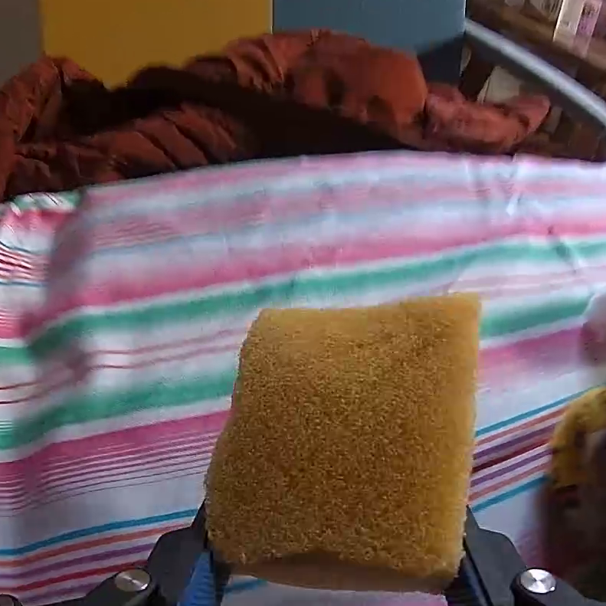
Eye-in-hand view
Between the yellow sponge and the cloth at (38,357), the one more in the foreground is the yellow sponge.
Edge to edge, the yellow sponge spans 2.0 in.
